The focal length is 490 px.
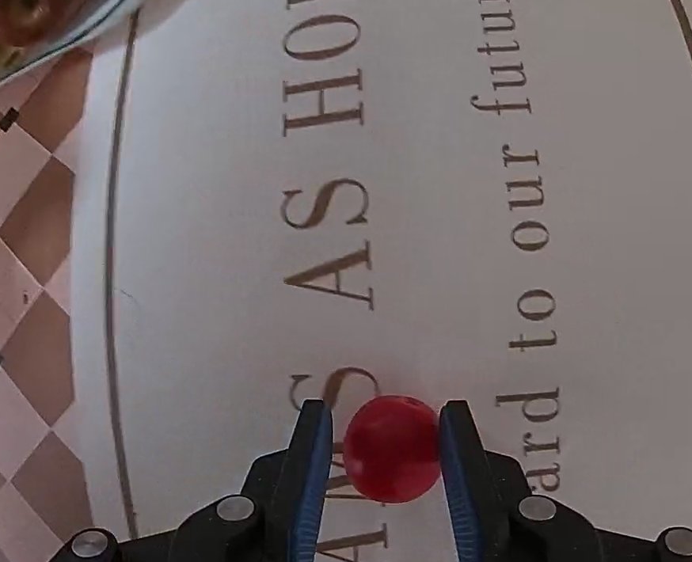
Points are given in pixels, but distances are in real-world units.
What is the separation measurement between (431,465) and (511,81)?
0.402 feet

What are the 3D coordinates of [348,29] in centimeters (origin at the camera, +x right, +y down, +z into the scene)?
(0.0, -9.1, 16.1)

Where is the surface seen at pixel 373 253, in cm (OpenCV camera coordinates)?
(0.8, -0.8, 15.1)

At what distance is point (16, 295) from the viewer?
0.616 feet

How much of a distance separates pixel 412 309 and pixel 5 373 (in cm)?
18.9

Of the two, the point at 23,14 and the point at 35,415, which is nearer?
the point at 23,14

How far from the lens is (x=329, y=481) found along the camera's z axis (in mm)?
148

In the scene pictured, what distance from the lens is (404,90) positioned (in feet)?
0.505

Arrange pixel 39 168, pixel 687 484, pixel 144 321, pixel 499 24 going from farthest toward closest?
pixel 39 168, pixel 144 321, pixel 499 24, pixel 687 484

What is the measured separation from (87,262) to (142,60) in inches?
3.45

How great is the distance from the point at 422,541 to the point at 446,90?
14.7cm

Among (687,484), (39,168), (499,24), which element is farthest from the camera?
(39,168)

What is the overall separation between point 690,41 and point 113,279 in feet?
0.774

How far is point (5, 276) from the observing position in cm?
19.1

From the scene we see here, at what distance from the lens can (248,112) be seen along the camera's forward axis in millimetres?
166

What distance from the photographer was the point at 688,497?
0.120 m

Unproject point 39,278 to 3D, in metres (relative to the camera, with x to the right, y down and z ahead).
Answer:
(-0.135, -0.002, 0.184)

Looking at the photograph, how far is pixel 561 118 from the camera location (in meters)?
0.141

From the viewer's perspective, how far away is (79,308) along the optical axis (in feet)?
0.581

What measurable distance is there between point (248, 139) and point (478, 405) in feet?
0.384

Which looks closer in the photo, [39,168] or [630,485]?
[630,485]

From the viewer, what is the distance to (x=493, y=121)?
0.480ft

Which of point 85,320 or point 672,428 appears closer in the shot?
point 672,428
